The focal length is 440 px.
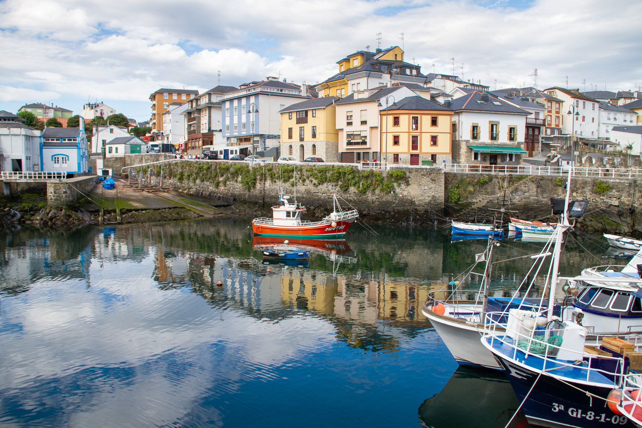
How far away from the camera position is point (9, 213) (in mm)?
43656

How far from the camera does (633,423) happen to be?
1020cm

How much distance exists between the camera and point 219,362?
48.7 ft

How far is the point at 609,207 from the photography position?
38.4m

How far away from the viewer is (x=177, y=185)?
189ft

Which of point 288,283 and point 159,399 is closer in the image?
point 159,399

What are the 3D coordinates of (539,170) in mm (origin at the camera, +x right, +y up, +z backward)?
(20630, 4129, -41938)

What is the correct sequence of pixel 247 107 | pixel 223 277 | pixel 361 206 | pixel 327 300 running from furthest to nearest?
1. pixel 247 107
2. pixel 361 206
3. pixel 223 277
4. pixel 327 300

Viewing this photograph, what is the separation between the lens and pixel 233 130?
232 feet

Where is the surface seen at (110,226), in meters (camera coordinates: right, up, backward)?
(-20.39, -1.18, -42.97)

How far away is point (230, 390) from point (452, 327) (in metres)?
6.93

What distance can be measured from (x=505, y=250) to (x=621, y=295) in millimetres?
21432

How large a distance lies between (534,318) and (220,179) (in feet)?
151

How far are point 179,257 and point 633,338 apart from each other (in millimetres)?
25816

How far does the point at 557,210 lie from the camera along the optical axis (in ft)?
45.2

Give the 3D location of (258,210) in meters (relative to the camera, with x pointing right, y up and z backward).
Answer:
(-7.08, 0.40, -50.28)

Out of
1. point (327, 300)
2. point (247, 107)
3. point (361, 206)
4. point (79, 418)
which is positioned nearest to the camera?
point (79, 418)

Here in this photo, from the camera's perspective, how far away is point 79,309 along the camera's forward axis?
1997 centimetres

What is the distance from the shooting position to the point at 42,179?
4597 centimetres

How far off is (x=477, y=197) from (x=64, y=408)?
130 ft

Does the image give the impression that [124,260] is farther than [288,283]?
Yes

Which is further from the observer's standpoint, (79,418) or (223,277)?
(223,277)

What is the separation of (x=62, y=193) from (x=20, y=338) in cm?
3126
